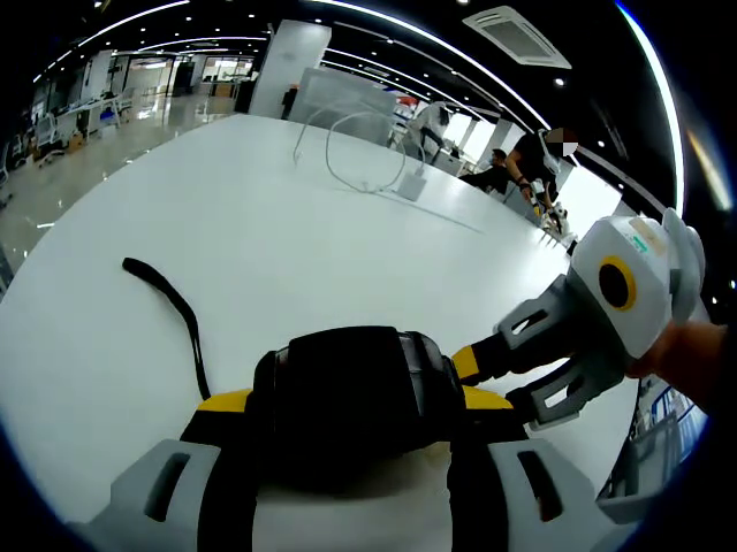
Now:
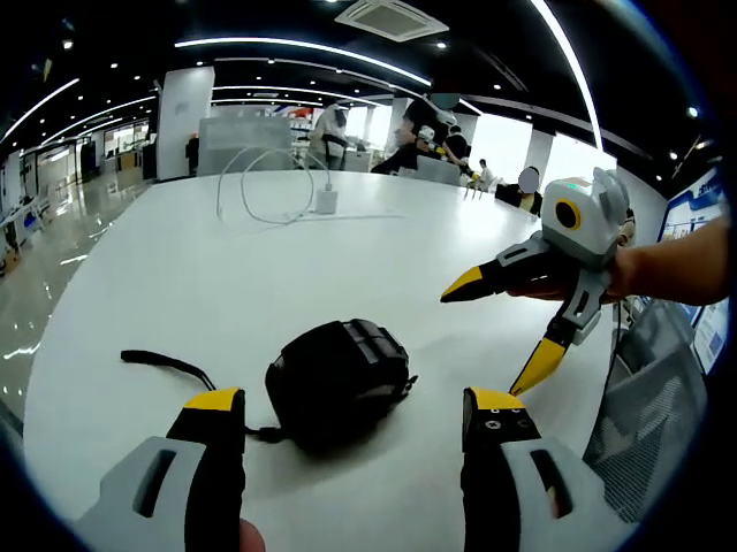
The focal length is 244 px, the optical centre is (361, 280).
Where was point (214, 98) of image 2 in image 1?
[325, 58]
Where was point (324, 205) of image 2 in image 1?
[408, 189]
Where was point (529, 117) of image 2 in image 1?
[621, 187]
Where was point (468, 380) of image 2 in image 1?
hidden
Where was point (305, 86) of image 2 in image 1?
[417, 77]
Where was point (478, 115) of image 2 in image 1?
[574, 165]
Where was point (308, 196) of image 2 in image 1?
[394, 174]
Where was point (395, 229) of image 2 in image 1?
[471, 242]
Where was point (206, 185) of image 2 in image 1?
[290, 129]
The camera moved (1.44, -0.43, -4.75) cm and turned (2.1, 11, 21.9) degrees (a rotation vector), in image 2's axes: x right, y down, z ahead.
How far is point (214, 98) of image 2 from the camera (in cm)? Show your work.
Same point in image 1: (325, 58)
Lens distortion: too large to triangulate
Estimated depth ≈ 402.6 cm
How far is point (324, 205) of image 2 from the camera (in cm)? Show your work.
Same point in image 1: (408, 189)
Lens distortion: small
Without the rotation = (408, 189) rotated by (-2.1, -11, -21.9) degrees = (327, 197)
Disparity in y = 197 − 205 = -8 px, too small to triangulate
Estimated depth ≈ 52.1 cm
